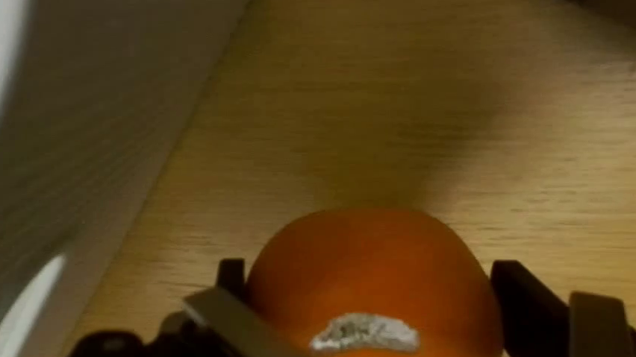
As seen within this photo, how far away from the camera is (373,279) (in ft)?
0.428

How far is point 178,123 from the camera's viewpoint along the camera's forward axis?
0.206 metres

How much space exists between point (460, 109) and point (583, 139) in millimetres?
45

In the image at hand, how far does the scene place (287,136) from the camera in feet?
0.728

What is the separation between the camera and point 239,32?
0.687ft

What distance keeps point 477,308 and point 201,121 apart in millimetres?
136

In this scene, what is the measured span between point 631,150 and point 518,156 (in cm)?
3.7

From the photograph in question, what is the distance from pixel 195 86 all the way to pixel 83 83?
10.9cm

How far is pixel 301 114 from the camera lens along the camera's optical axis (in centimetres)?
21.8

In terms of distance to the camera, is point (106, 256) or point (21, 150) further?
point (106, 256)

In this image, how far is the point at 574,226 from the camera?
22.0cm

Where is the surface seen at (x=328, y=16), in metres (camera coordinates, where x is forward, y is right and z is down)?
(0.204, 0.003, -0.059)

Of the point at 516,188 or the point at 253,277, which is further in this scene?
the point at 516,188

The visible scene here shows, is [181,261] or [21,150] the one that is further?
[181,261]

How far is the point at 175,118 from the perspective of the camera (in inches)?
7.73

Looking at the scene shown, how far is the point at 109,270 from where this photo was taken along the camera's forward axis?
258mm

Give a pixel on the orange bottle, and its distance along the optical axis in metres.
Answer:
(386, 258), 0.134 metres

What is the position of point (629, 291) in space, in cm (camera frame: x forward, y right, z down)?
(22.7, 12.3, 4.5)
